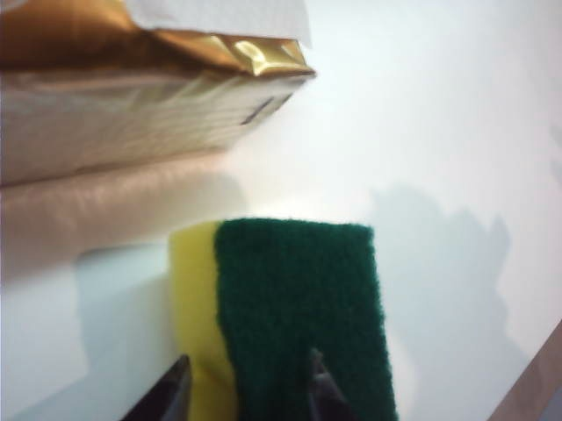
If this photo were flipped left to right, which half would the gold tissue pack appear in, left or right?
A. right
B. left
A
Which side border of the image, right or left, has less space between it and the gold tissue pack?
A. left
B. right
A
